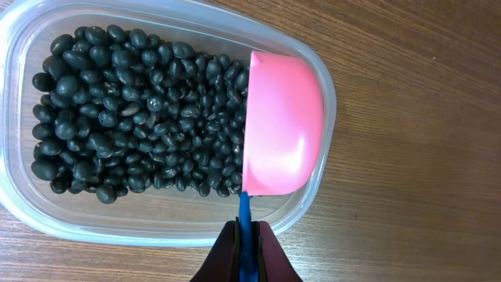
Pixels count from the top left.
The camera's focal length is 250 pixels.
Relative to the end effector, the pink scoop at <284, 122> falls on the right.
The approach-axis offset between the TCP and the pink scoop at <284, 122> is 30 mm.
